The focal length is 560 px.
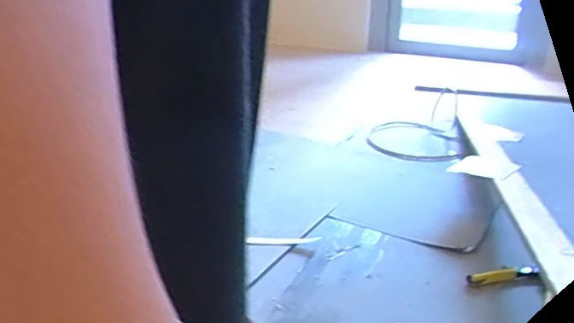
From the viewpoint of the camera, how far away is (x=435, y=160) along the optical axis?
1582 mm

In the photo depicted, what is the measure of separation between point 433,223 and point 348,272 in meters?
0.328

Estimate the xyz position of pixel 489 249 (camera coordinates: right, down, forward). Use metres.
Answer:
(0.405, 0.175, 1.131)

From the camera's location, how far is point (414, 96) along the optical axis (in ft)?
7.671

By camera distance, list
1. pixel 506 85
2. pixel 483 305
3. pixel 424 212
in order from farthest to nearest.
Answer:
pixel 506 85, pixel 424 212, pixel 483 305

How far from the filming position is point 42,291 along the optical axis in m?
0.093

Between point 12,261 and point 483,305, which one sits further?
point 483,305

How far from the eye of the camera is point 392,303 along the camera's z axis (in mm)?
1092

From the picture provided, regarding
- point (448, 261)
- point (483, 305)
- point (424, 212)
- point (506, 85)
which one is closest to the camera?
point (483, 305)

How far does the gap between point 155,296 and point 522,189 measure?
125.7 centimetres

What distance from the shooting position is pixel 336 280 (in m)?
1.125

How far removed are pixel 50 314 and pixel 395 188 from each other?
143.3 cm

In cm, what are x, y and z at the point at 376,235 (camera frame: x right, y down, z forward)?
(19.9, 16.5, 125.8)

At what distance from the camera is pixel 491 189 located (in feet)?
4.079

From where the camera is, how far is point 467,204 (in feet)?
4.254

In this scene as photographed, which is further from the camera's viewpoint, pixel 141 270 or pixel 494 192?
pixel 494 192

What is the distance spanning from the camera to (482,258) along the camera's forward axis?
111.7 cm

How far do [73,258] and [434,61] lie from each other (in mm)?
2622

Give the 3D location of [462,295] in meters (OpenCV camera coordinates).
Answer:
(0.331, 0.252, 1.063)

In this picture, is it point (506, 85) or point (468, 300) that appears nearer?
point (468, 300)

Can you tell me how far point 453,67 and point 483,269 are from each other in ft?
5.471

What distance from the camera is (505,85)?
245.3cm
